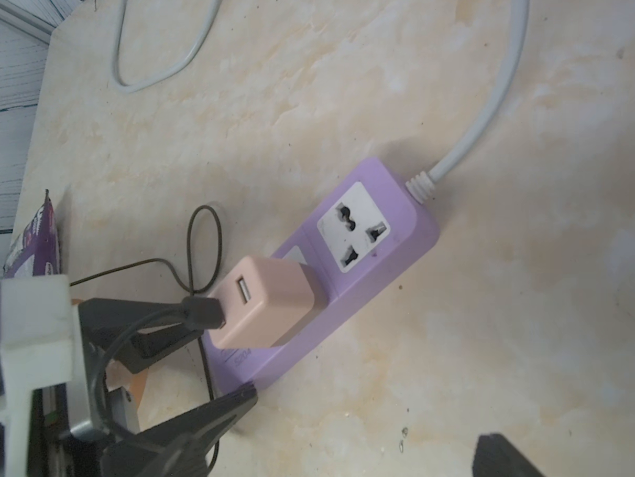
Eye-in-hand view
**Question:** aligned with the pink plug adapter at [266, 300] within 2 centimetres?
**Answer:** no

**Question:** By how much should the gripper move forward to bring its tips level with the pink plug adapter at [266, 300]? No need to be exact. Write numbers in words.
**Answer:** seven centimetres

